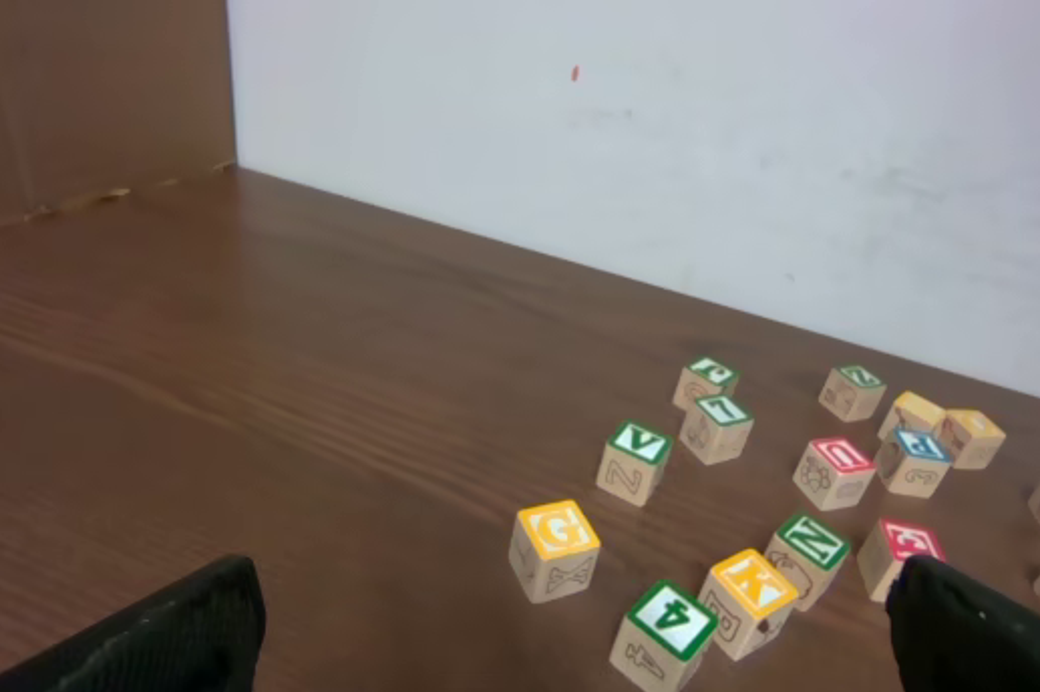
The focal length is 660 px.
Does the block near <668, 624> fit in 20 mm of space side to side? (Y/N)
=> N
